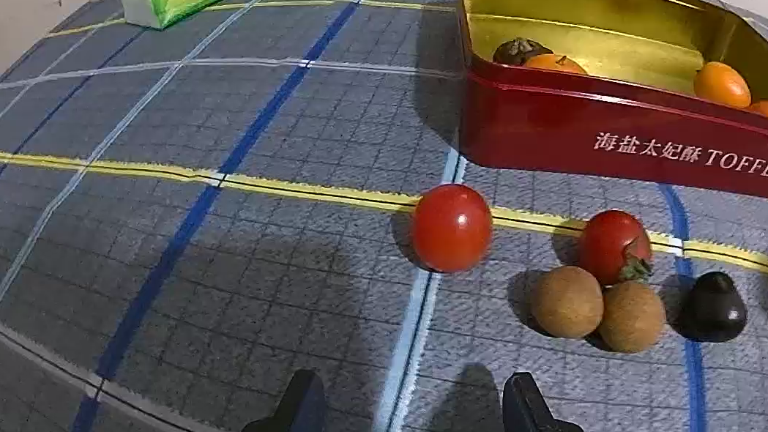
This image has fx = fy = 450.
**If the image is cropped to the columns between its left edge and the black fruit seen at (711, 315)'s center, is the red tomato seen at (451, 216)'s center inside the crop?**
Yes

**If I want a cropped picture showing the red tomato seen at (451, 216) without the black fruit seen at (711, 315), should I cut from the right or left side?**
Right

